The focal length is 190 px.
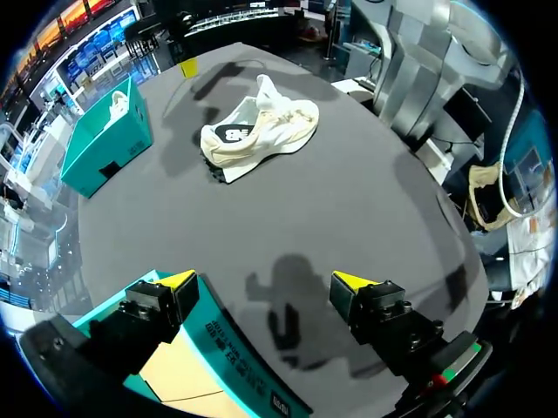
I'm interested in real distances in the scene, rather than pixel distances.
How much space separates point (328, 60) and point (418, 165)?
8.678 feet

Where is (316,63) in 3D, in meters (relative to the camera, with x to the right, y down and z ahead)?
(0.592, -2.014, 1.917)

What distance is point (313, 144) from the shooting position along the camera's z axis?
405mm

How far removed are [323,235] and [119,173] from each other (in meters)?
0.563

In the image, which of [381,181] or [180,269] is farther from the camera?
[381,181]

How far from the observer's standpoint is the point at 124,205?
13.97 inches

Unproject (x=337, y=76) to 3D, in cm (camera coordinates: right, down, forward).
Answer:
(81.1, -166.3, 177.5)

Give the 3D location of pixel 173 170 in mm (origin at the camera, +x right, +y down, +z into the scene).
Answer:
(-239, -91, 388)

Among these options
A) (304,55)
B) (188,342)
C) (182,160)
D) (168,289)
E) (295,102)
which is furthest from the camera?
(304,55)

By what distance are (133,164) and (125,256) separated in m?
0.261

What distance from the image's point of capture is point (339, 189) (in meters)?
0.359

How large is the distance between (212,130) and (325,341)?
1.405 ft

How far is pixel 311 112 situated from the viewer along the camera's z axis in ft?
1.205

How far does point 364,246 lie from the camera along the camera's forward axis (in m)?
0.313

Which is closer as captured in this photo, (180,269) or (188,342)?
(188,342)

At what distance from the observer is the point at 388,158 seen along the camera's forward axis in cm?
39.1

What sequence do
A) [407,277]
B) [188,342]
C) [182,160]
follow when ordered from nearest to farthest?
[188,342] → [407,277] → [182,160]

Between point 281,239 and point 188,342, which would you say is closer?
point 188,342

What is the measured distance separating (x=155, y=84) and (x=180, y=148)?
1.916 ft

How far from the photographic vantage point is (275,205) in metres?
0.349

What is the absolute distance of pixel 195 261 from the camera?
1.014 feet

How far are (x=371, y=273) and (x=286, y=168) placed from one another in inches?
10.65

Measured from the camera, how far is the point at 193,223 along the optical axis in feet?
1.106
